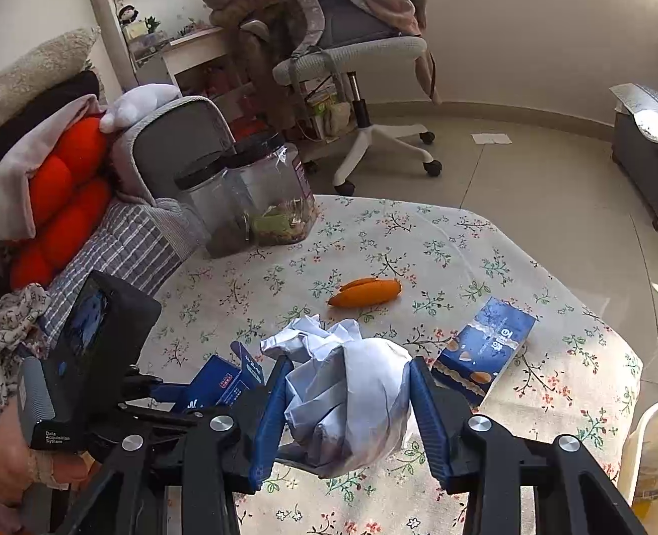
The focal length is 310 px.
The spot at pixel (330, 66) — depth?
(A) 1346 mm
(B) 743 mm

(B) 743 mm

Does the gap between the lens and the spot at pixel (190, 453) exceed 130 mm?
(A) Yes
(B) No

(B) No

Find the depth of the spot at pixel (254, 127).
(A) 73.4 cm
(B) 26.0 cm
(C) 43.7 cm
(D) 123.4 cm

(D) 123.4 cm

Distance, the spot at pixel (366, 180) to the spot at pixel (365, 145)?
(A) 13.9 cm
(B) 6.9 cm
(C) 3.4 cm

(A) 13.9 cm

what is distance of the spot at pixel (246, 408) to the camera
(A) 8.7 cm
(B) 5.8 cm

(A) 8.7 cm

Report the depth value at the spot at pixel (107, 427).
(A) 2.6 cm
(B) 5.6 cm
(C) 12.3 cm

(C) 12.3 cm

